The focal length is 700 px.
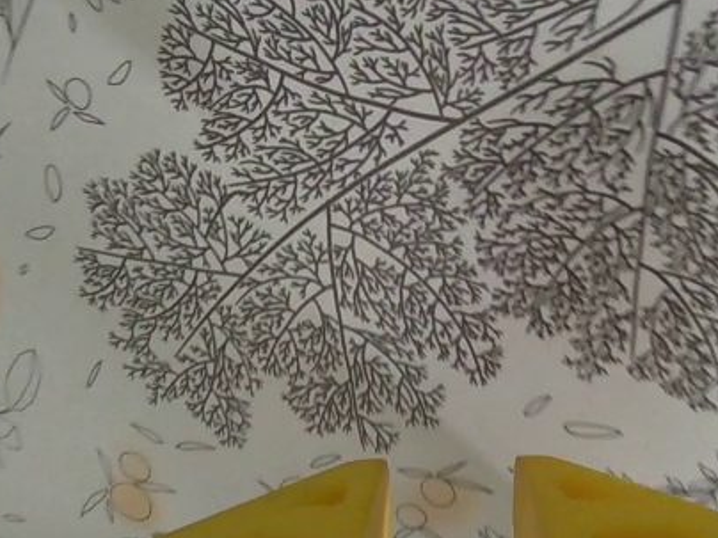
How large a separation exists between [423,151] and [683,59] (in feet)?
0.129

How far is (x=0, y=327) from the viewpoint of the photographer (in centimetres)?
16.4

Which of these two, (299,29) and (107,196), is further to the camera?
(107,196)

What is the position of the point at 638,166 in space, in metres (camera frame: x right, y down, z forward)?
(0.039, -0.014, 0.092)

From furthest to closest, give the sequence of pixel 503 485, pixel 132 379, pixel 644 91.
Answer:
pixel 132 379 → pixel 503 485 → pixel 644 91

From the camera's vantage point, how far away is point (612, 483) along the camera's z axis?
79 mm

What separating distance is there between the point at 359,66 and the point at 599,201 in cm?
4.1

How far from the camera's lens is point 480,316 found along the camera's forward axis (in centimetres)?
11.2

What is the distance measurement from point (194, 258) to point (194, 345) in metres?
0.019

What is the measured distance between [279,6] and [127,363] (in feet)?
0.271

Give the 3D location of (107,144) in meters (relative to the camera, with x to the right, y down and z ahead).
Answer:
(-0.045, -0.023, 0.131)

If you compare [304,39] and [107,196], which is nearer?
[304,39]

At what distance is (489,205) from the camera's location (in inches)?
4.10

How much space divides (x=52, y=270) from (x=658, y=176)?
0.391 ft

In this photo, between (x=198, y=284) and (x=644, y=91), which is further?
(x=198, y=284)

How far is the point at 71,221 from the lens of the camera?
14.2 cm

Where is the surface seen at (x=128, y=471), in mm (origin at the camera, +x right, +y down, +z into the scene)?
(-51, 45, 165)

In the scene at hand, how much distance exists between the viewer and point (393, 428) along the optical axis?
12.9 cm

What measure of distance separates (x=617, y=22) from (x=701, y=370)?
5.3cm

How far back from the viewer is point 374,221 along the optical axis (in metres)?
0.114

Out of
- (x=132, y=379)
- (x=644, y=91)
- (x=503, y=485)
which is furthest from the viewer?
(x=132, y=379)

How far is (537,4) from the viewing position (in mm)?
90

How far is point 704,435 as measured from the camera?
10.4 cm
